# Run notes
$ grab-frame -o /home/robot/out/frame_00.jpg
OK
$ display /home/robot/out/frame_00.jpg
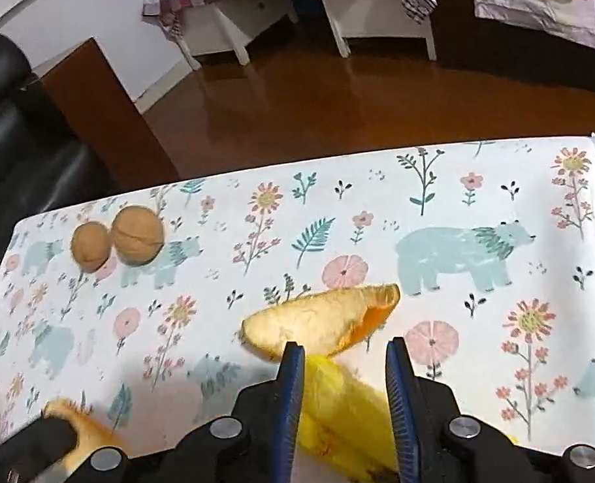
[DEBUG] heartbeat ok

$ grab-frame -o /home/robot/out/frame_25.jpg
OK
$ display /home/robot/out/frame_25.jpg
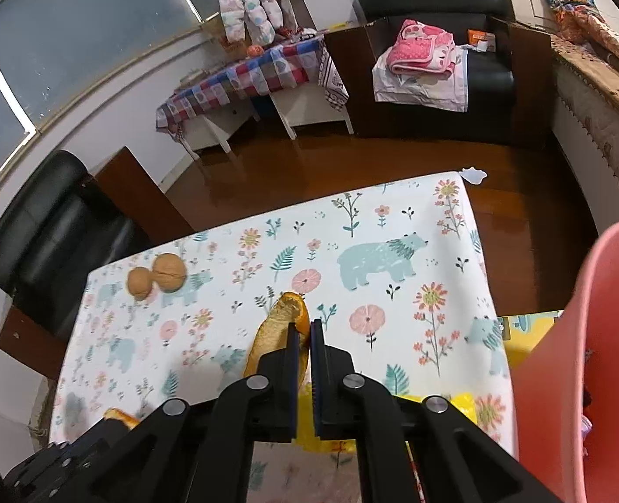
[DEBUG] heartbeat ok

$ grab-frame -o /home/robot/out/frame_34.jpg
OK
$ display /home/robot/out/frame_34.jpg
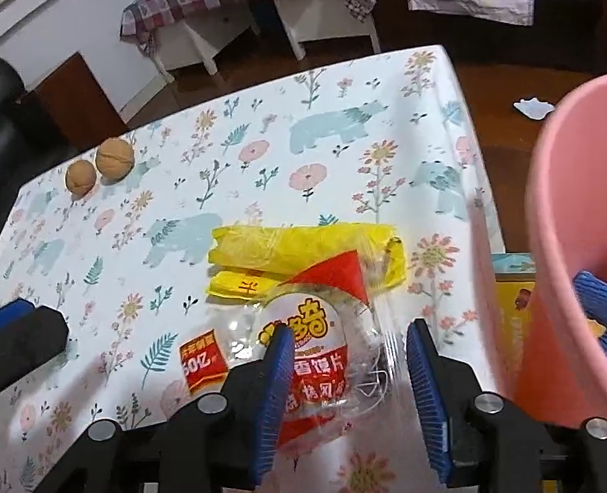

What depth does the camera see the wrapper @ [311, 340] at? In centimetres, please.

13.5 cm.

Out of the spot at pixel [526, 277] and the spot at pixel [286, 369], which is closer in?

The spot at pixel [286, 369].

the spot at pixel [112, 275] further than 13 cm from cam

Yes.

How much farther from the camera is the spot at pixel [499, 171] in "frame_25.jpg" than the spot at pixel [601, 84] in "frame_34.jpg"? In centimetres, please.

66.3 cm.

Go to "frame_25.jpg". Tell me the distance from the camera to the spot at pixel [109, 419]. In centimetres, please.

10.3 cm.

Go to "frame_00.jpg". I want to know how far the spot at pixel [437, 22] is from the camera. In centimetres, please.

101.8 cm.

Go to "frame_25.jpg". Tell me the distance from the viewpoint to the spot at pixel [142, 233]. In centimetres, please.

89.8 cm.

